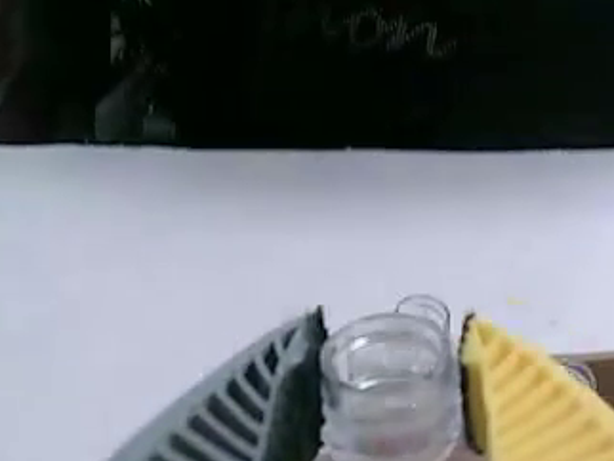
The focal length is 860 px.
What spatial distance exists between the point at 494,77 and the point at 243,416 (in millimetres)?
603

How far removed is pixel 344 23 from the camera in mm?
618

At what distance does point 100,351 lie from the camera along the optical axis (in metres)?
0.42

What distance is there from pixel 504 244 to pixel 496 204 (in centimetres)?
3.8

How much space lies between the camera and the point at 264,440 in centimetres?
9.9

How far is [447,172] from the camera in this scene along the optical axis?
53.3 centimetres

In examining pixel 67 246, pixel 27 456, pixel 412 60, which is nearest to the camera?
pixel 27 456

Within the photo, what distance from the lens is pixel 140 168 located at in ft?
1.73

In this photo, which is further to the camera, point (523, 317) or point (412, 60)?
point (412, 60)

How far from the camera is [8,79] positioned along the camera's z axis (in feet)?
5.63

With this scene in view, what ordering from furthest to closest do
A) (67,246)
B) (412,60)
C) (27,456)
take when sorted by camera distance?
(412,60)
(67,246)
(27,456)

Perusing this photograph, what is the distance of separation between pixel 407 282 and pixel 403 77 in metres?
0.25

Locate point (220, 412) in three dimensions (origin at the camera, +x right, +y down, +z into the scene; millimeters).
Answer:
(-10, 20, 102)

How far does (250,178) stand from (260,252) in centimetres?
6.8

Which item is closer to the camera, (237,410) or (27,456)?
(237,410)

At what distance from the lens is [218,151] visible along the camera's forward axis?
0.54 m

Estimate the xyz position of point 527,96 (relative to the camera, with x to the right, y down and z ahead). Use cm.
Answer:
(18.1, -11.1, 69.0)

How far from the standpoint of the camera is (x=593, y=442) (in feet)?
0.32

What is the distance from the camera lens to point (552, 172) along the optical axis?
537mm

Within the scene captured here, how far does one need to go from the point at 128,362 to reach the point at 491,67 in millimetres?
384

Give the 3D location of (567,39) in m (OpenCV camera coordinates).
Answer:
(0.203, -0.150, 0.648)

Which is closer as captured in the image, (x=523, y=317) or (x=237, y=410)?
(x=237, y=410)

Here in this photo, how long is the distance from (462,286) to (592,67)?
0.32 meters
